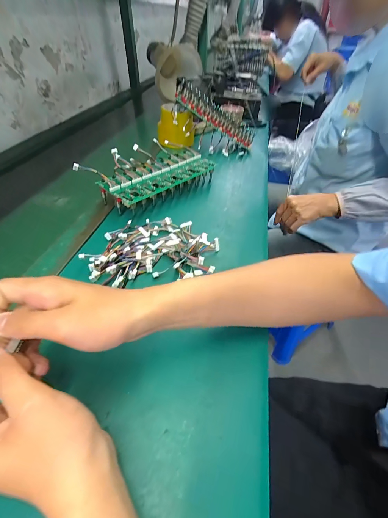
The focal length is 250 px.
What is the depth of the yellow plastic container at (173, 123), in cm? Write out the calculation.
Edges: (172, 104), (172, 147)
Actual size: about 12.8 cm
Size in the image = 147 - 104 = 43 px
Distance = focal length * actual size / size in the image = 250 * 12.8 / 43 = 74.4 cm
